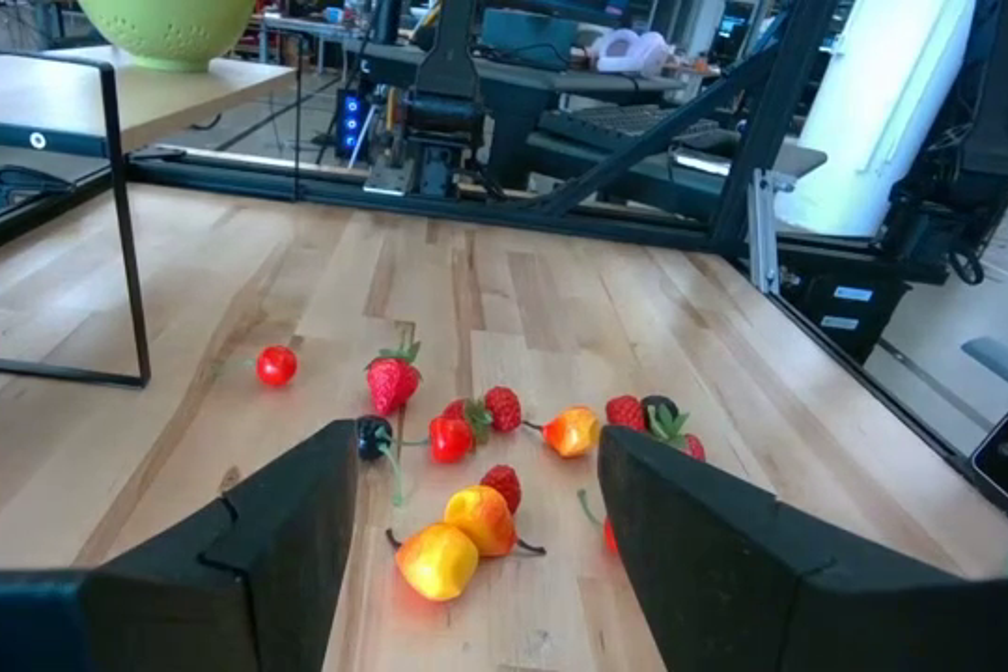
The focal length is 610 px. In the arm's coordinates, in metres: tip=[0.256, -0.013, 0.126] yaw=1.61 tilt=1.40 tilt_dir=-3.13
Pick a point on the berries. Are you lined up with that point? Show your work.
Berries: pixel (448, 441)
Going straight down, the gripper lands: below the picture
Offset right in the picture: about 0.021 m
Offset up in the picture: about 0.183 m
Picture right, in the arm's axes = (cos(yaw), sin(yaw)) = (cos(1.61), sin(1.61)) = (-0.039, 0.999)
Picture up, in the arm's axes = (-sin(yaw), cos(yaw)) = (-0.999, -0.039)
Move = offset right * picture right + offset up * picture up = 0.021 * (-0.039, 0.999) + 0.183 * (-0.999, -0.039) = (-0.184, 0.014) m
Target = tip + move = (0.256, -0.013) + (-0.184, 0.014) = (0.072, 0.001) m
Length of the move = sqrt((-0.184)^2 + 0.014^2) = 0.185 m
Lined up (within 0.02 m)? 0.185 >= 0.02, so no
